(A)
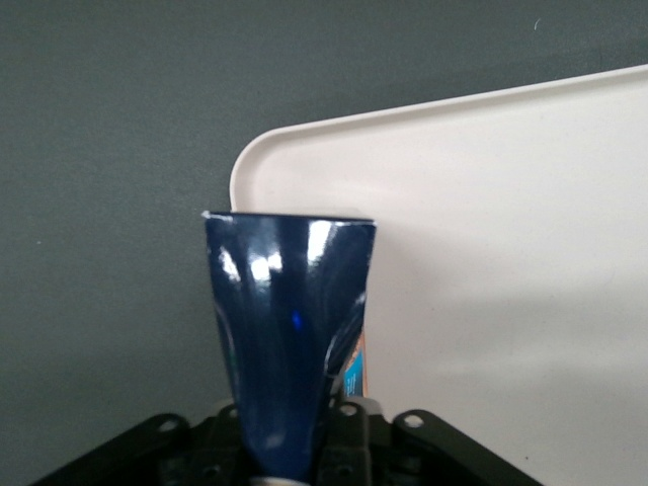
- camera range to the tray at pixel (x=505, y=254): 190 mm
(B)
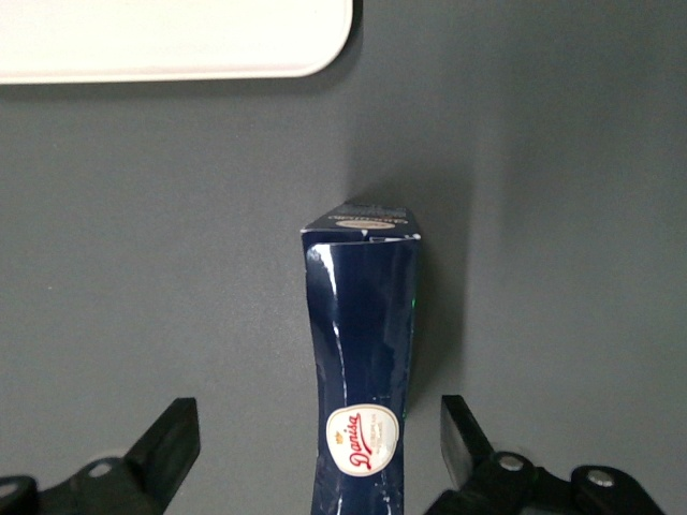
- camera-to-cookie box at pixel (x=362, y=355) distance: 130 mm
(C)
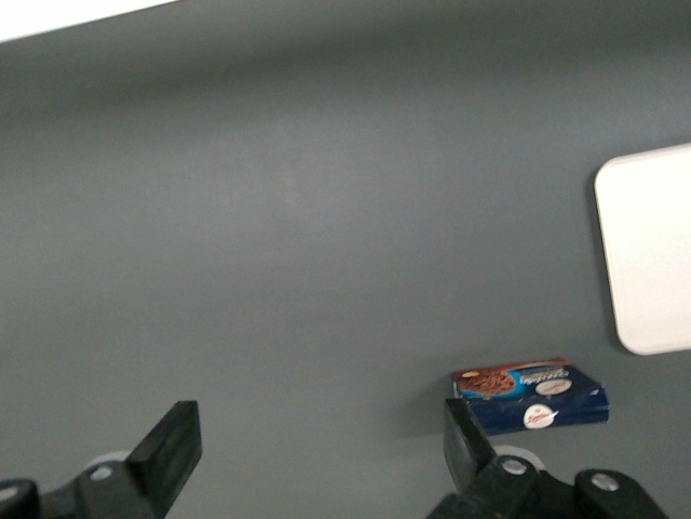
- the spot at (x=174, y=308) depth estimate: 518 mm
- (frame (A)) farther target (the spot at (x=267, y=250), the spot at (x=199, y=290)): The spot at (x=199, y=290)
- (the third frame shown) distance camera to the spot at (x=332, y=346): 521 mm
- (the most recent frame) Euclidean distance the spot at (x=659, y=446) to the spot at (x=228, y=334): 555 mm
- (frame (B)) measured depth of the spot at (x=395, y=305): 130 mm
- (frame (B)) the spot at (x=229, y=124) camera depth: 232 mm
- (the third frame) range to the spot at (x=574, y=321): 507 mm
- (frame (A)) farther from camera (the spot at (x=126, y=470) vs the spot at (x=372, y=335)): The spot at (x=372, y=335)
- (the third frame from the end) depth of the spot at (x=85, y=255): 212 mm
